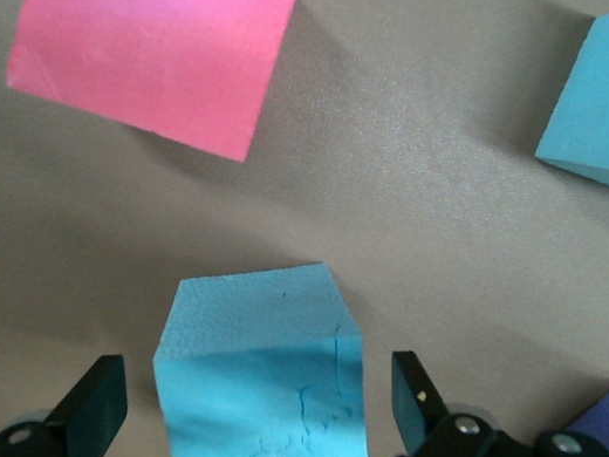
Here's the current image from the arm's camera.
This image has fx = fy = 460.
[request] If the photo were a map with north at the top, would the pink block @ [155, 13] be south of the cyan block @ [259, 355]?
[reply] no
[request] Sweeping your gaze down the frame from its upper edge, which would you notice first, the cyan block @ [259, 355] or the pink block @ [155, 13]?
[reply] the pink block
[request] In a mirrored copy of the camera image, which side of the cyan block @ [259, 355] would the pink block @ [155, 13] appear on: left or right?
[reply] right
